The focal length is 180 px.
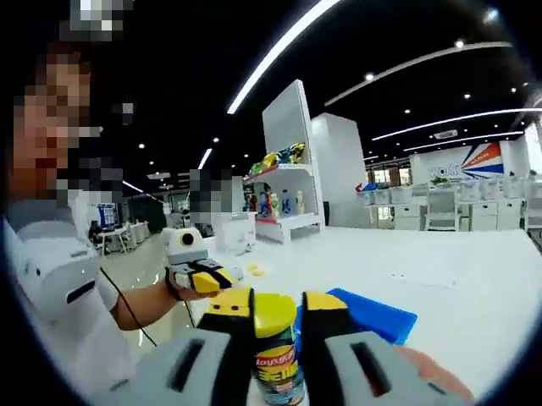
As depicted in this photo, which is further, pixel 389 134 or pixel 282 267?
pixel 389 134

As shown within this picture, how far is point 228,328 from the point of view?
2.51 inches

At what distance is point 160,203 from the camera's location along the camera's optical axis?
19.583ft

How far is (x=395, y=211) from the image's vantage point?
2145 mm

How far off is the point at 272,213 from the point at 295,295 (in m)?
0.821

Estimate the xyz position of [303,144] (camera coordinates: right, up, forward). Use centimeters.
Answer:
(18.5, 47.7, 135.9)

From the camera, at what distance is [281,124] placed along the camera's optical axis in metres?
1.600

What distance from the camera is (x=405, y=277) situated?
45.2cm

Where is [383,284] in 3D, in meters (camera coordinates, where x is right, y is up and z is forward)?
(0.327, -0.257, 0.457)

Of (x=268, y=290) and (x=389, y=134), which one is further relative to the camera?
(x=389, y=134)

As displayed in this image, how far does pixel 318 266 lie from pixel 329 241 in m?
0.378

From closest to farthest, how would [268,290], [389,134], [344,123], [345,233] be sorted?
[268,290], [345,233], [344,123], [389,134]

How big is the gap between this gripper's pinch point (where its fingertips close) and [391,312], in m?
0.287

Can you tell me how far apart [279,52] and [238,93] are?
0.903 m

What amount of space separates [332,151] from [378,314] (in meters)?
2.955

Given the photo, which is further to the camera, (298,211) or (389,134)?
(389,134)

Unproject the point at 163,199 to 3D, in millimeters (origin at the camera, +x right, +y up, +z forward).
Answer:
(-4488, 182, 5824)

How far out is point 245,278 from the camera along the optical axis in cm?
69.0

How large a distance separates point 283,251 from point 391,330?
0.801 meters

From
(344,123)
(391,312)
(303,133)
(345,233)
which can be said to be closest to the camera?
(391,312)

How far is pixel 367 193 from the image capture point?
8.502 feet

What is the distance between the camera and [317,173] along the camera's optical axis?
135.8 cm

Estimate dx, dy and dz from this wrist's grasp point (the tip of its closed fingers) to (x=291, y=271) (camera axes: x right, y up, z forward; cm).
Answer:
(3.7, -22.9, 59.0)

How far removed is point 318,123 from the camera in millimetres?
3007

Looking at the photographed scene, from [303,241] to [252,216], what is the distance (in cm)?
39.2

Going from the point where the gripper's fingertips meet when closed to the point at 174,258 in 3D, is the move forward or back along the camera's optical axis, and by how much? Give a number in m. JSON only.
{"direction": "forward", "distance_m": 0.139}

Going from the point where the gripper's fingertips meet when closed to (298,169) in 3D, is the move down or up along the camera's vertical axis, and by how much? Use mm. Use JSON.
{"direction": "up", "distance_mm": 305}
